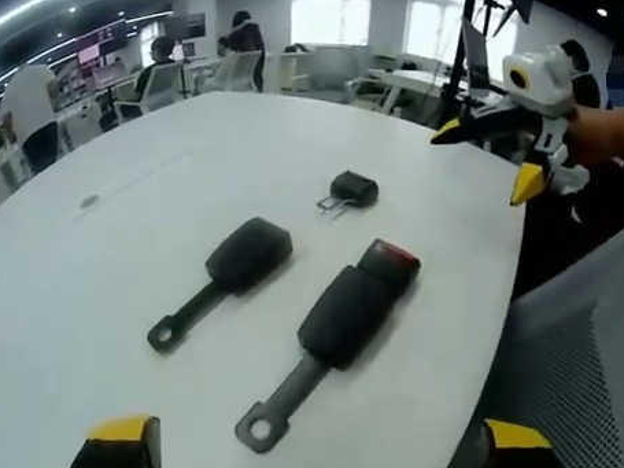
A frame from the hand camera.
Out of the spot at pixel 519,250 and the spot at pixel 216,339, which one is the farther away? -> spot at pixel 519,250
dist the spot at pixel 216,339 to the spot at pixel 143,131 in cm? Just the number. -> 67.5
what is distance of the spot at pixel 417,401 to the camera
Answer in cm. Just the number. -> 17.3
Which is at a greater distance from the camera, the spot at pixel 346,231 or the spot at pixel 410,426? -> spot at pixel 346,231
